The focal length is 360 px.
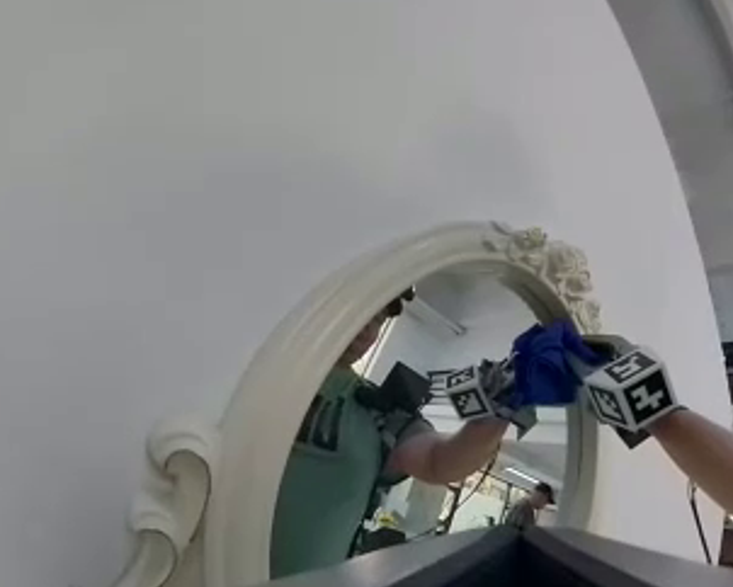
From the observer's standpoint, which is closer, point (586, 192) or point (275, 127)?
point (275, 127)

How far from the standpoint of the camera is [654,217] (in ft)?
2.773

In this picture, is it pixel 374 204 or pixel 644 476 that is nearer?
pixel 374 204

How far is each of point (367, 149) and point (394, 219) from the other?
0.084 metres

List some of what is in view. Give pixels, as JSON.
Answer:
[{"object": "mirror", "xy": [377, 452]}]

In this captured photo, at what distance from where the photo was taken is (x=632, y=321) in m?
0.649

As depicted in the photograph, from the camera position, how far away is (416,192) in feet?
1.421

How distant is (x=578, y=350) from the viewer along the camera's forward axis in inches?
17.61

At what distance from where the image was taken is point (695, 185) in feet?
11.553

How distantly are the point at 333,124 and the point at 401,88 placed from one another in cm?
12.2

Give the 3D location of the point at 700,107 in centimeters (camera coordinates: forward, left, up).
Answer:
(297.9, -366.3, 248.2)

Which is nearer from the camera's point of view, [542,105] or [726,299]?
[542,105]

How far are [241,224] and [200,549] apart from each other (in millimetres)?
255

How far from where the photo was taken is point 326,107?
400 mm

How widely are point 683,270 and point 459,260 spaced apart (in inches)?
42.22

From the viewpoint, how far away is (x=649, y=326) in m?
0.697

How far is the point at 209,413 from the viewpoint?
29.5 centimetres

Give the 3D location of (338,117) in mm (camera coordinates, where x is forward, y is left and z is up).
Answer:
(404, 38, 189)
